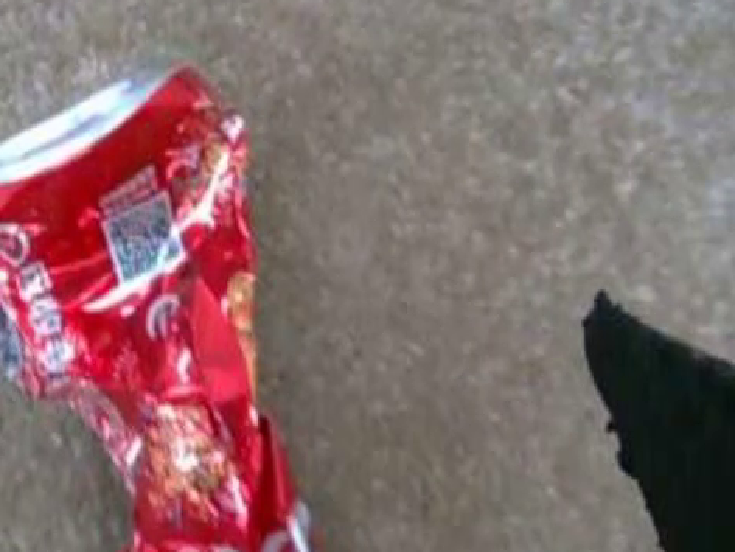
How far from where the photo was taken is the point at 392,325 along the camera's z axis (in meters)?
0.20

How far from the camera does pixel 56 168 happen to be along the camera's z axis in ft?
0.46

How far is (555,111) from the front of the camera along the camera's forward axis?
23.1 centimetres

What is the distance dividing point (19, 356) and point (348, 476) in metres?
0.09

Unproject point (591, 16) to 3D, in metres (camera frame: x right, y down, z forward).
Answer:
(0.063, -0.056, 0.241)

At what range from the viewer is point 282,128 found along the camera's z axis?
20.4 centimetres

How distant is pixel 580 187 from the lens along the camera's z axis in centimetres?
23.0

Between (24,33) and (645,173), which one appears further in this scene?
(645,173)

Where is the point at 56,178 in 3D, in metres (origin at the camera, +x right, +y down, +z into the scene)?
(-0.060, -0.015, 0.140)

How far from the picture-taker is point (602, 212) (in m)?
0.23

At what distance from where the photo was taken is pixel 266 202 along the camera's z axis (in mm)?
199

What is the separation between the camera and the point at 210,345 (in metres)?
0.14

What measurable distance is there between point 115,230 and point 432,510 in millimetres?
102

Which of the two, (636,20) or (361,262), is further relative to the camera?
(636,20)

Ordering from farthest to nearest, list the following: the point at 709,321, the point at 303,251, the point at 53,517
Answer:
the point at 709,321 > the point at 303,251 > the point at 53,517

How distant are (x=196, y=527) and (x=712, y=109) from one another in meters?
0.18

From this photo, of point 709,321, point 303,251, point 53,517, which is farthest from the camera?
point 709,321

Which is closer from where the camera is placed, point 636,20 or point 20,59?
point 20,59

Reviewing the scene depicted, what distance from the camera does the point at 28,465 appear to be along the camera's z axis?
17.3 cm

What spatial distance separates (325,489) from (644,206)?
112 mm

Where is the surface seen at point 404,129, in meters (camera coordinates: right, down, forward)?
(0.009, -0.030, 0.215)

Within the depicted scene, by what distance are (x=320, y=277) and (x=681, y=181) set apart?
0.364ft

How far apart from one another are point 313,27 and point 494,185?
0.196 ft
